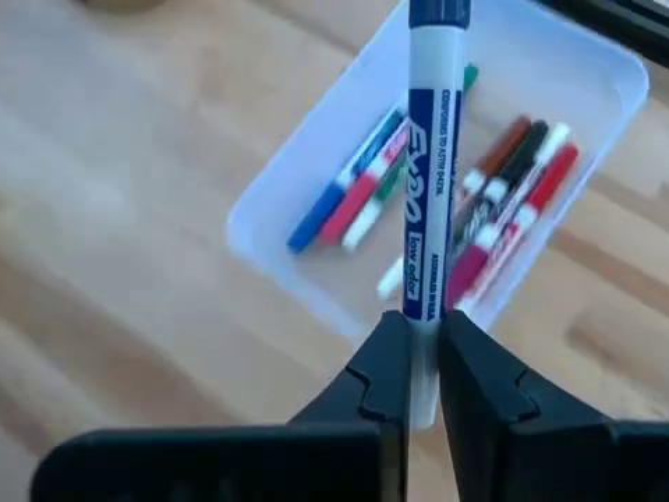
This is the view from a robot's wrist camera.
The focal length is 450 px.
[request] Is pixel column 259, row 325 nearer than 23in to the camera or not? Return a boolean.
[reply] True
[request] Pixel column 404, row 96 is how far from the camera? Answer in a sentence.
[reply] I'd estimate 10.7in.
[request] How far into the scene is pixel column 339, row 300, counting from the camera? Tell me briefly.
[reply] 10.3in from the camera.
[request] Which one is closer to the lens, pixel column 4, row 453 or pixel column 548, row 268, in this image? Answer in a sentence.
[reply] It looks like pixel column 548, row 268 is nearer.
